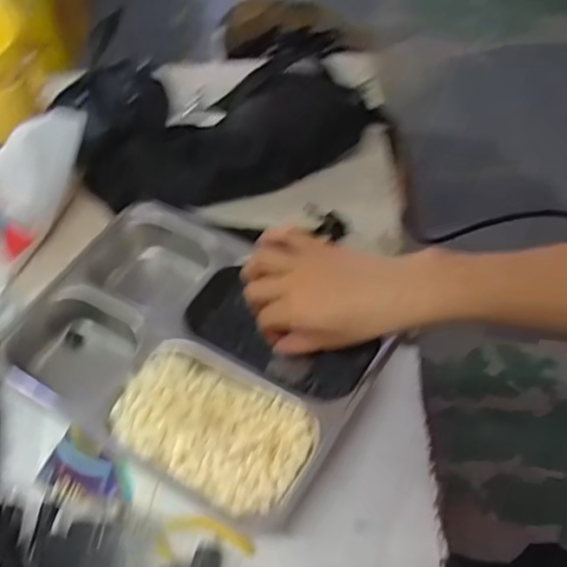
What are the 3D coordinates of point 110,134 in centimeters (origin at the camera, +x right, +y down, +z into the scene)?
(-17.7, -14.2, 58.0)

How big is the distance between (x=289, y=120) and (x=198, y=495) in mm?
407

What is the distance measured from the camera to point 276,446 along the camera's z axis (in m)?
0.399

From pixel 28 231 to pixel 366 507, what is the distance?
393 mm

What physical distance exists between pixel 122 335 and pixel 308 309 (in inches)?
6.53

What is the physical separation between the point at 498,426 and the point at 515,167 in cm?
98.2

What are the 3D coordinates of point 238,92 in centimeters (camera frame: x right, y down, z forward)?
(-5.2, -18.1, 61.5)

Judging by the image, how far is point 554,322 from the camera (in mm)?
417

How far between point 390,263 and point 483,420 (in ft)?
3.063

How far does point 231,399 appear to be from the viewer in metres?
0.425

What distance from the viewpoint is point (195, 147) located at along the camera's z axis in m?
0.617

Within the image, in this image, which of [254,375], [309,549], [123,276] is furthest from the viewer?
[123,276]

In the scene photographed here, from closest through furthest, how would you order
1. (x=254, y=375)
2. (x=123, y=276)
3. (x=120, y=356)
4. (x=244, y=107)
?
(x=254, y=375), (x=120, y=356), (x=123, y=276), (x=244, y=107)

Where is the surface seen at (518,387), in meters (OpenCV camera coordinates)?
(0.456, 0.225, 1.210)

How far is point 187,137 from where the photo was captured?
0.612 meters

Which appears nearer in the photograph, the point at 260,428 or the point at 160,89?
the point at 260,428

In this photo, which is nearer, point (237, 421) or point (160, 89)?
point (237, 421)

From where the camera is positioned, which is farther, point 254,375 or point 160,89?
point 160,89

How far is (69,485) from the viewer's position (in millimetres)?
390

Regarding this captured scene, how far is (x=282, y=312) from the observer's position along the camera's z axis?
0.428 metres

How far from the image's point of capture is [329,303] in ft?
1.371

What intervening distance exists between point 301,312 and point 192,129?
11.01 inches

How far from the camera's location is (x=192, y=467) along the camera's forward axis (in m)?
0.376
